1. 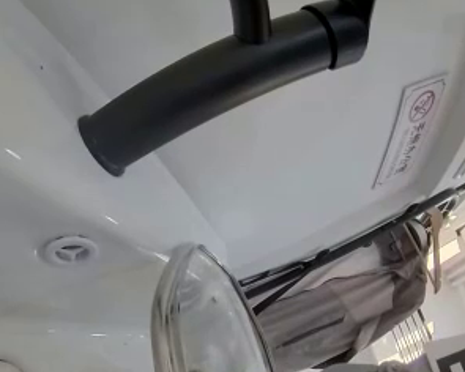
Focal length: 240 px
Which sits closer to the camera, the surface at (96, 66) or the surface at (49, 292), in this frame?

the surface at (49, 292)

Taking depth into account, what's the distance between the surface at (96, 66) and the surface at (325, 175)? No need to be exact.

38 centimetres

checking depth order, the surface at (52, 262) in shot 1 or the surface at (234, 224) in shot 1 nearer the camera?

the surface at (52, 262) in shot 1

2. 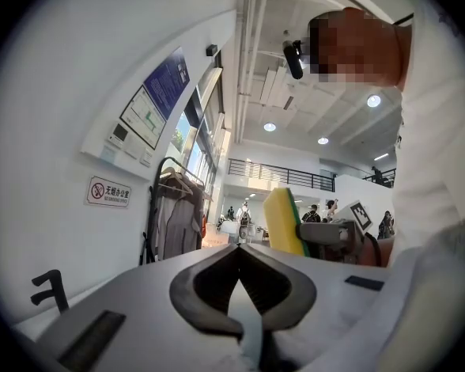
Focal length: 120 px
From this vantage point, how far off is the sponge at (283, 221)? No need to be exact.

18 centimetres

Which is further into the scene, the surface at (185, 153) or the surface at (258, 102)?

the surface at (258, 102)

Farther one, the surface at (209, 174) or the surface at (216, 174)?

the surface at (216, 174)

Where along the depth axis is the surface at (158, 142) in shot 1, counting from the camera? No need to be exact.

14 centimetres

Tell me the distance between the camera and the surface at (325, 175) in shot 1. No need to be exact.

43 centimetres

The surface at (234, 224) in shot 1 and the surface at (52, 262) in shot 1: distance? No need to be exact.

33 centimetres

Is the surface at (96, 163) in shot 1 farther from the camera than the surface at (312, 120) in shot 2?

nope

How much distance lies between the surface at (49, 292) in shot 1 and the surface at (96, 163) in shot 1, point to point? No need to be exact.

9 centimetres

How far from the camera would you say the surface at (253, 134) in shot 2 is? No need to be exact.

545 centimetres

